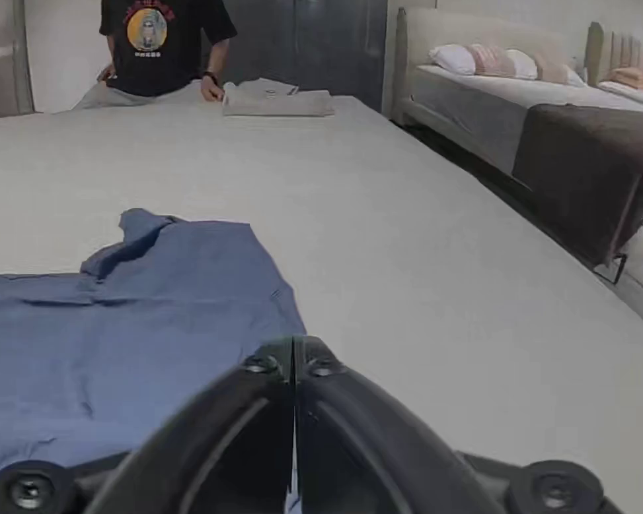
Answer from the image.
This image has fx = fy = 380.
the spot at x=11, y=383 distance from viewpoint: 240 mm
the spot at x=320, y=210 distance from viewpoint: 533 mm
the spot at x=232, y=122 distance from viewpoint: 893 mm
